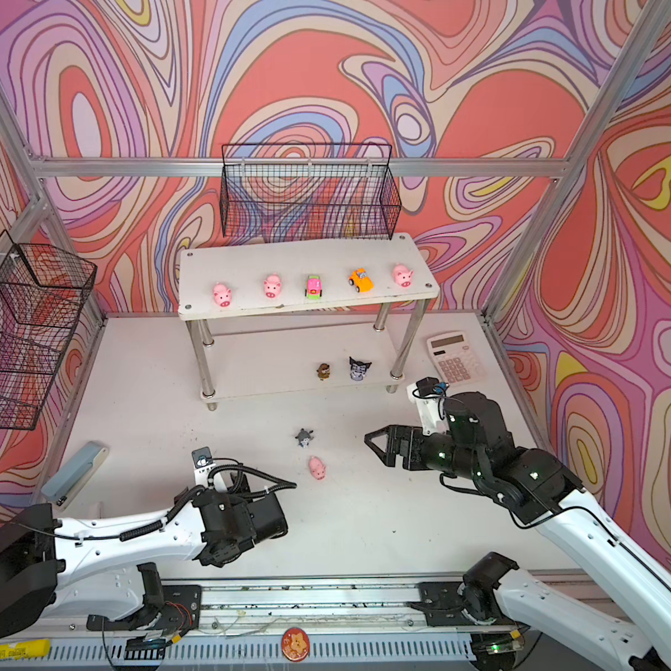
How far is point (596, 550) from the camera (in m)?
0.45
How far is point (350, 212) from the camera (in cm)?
103.8
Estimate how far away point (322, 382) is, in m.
1.00
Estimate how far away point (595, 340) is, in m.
0.85
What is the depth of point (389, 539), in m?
0.83
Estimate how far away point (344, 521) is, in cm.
85.1
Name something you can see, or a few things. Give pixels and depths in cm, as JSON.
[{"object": "pink green toy car", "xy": [313, 291], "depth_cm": 74.9}, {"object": "orange toy car", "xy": [358, 279], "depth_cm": 77.7}, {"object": "dark purple figure toy", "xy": [358, 368], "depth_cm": 95.9}, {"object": "pink white calculator", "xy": [454, 358], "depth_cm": 110.4}, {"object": "grey stapler", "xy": [72, 478], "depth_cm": 85.6}]
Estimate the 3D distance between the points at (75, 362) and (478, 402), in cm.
102.7
